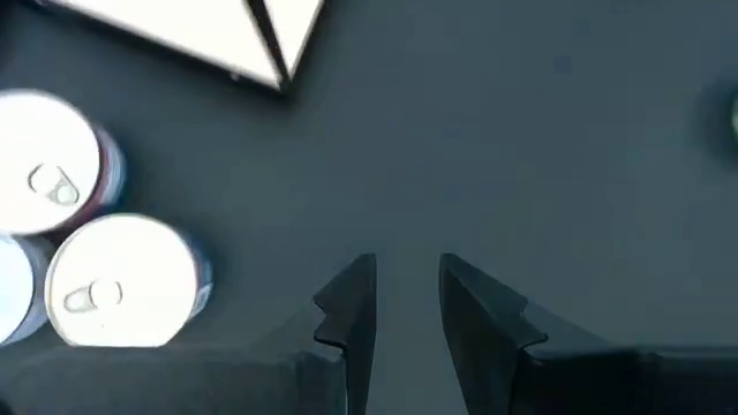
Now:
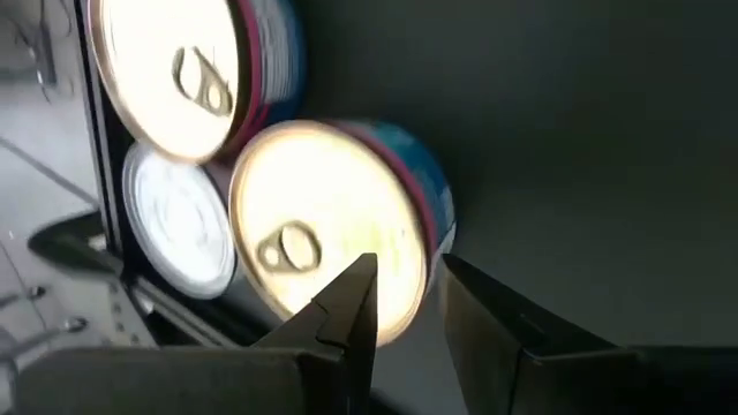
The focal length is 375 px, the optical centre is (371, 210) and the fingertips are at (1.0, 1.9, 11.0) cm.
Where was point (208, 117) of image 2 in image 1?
[52, 205]
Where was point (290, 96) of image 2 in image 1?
[112, 202]
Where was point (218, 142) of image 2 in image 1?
[58, 222]
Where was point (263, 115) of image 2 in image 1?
[94, 210]
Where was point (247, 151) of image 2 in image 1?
[82, 228]
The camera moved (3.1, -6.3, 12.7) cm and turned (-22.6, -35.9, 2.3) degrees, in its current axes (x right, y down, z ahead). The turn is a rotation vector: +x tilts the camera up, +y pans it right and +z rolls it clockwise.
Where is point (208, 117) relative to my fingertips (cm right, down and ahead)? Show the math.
In image 1: (52, 205)
Lens distortion: small
Without the rotation = (52, 205) rotated by (22.6, 35.9, -2.3) degrees = (331, 71)
Shift in x = 331 - 208 = 123 px
Pixels from centre = 331 - 371 = -40 px
Depth = (focal length × move right - pixels from centre × move ahead) / shift = (375 × 3.1 - (-40) × 12.7) / 123 = (1162.5 - (-508)) / 123 = 1670.5 / 123 = 13.6 cm
Right of the camera = (x - centre x) × depth / focal length = (208 - 371) × 13.6 / 375 = -5.9 cm
Down from the camera = (y - centre y) × depth / focal length = (117 - 210) × 13.6 / 375 = -3.4 cm
From the fingertips = (right, down, depth) - fingertips = (-5.9, -3.4, 13.6) - (1.0, 1.9, 11.0) = (-6.9, -5.3, 2.6) cm
Between the fingers? no
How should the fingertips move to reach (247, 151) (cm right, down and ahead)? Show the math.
In image 1: (82, 228)
Lens distortion: small
Without the rotation = (82, 228) rotated by (22.6, 35.9, -2.3) degrees = (354, 88)
Shift in x = 354 - 247 = 107 px
Pixels from centre = 354 - 371 = -17 px
Depth = (focal length × move right - pixels from centre × move ahead) / shift = (375 × 3.1 - (-17) × 12.7) / 107 = (1162.5 - (-215.9)) / 107 = 1378.4 / 107 = 12.9 cm
Right of the camera = (x - centre x) × depth / focal length = (247 - 371) × 12.9 / 375 = -4.3 cm
Down from the camera = (y - centre y) × depth / focal length = (151 - 210) × 12.9 / 375 = -2.0 cm
From the fingertips = (right, down, depth) - fingertips = (-4.3, -2.0, 12.9) - (1.0, 1.9, 11.0) = (-5.3, -3.9, 1.9) cm
Between the fingers? no
